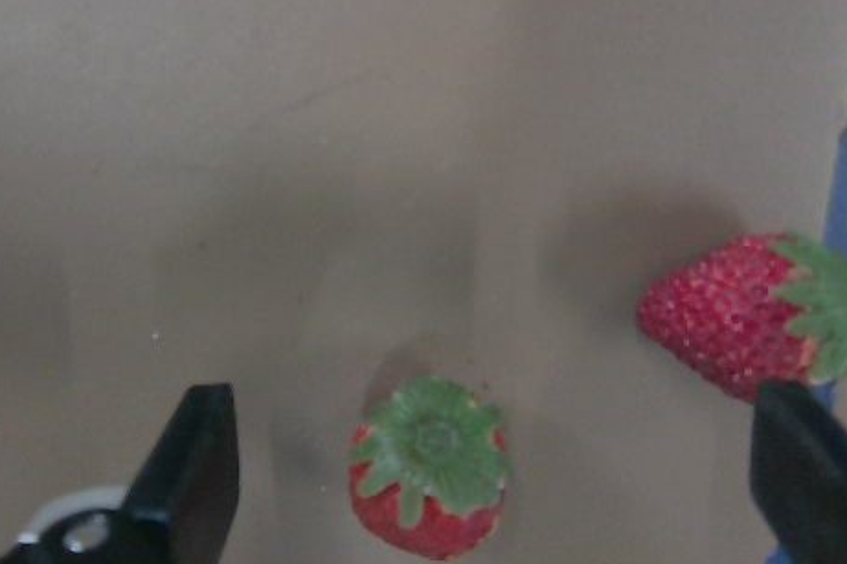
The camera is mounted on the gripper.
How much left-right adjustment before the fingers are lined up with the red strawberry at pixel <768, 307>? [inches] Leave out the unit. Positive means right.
1.9
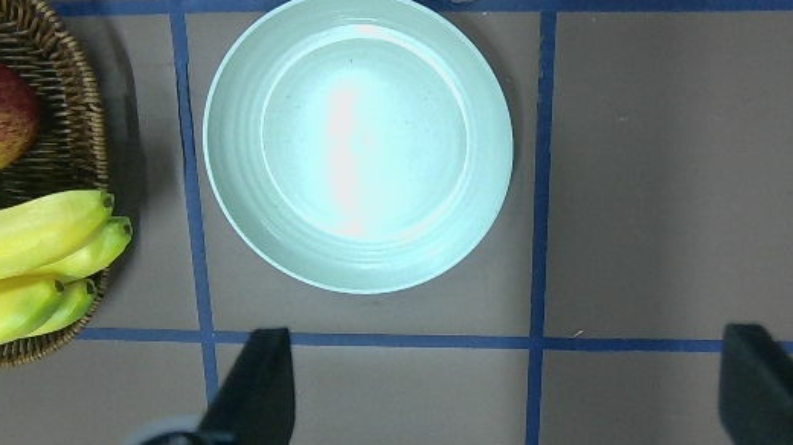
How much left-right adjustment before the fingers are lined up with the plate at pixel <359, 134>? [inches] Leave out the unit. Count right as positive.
-3.2
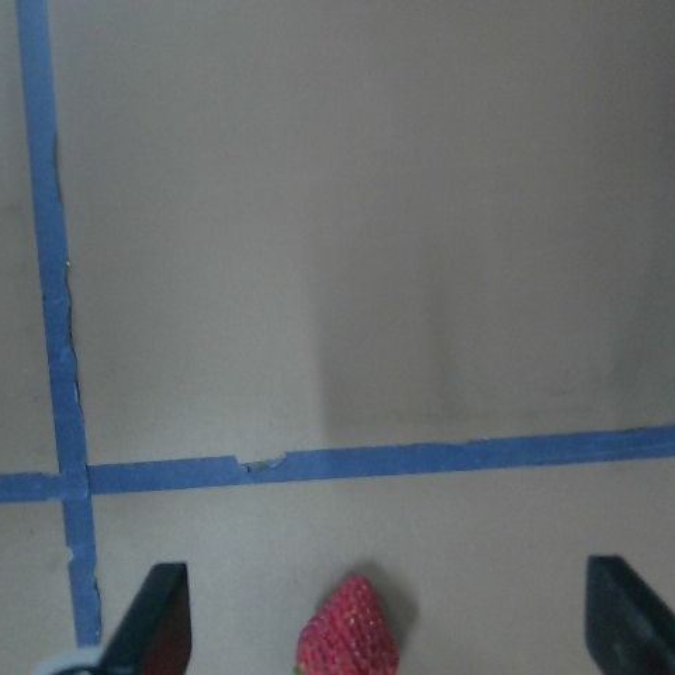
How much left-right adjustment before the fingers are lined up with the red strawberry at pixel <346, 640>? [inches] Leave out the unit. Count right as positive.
-0.3
